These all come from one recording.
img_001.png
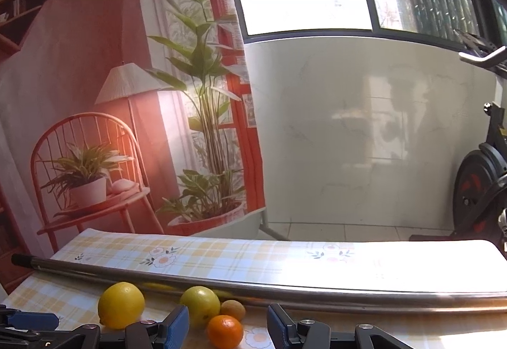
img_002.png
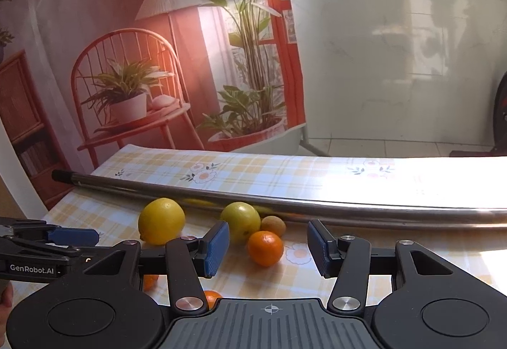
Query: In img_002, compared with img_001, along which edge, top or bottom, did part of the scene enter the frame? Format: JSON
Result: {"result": "bottom"}
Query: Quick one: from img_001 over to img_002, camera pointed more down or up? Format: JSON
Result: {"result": "down"}
